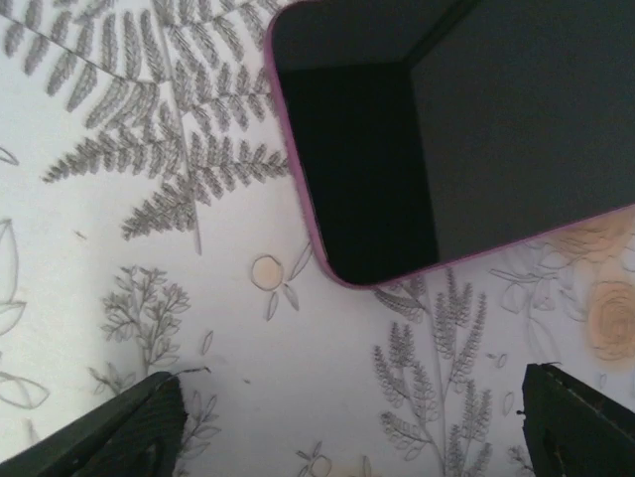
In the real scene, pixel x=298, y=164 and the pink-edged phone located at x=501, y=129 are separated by 5.8 cm, point to point.
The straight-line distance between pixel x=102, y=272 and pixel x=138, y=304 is 1.0 cm.
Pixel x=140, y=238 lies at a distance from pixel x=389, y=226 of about 5.8 cm.
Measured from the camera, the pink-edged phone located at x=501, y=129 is 11.3 cm away.
